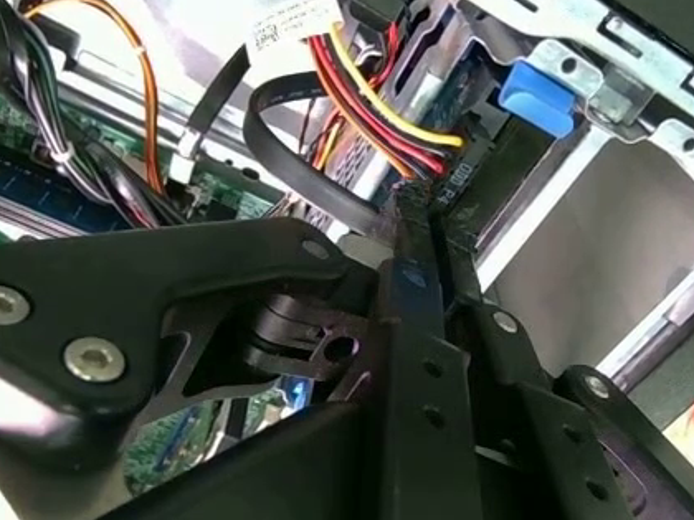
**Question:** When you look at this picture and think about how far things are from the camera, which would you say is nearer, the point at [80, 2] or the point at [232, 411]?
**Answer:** the point at [80, 2]

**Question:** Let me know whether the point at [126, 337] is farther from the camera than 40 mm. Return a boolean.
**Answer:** true

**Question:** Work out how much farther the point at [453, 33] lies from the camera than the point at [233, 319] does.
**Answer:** 53 mm

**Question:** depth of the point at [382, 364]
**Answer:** 91 mm

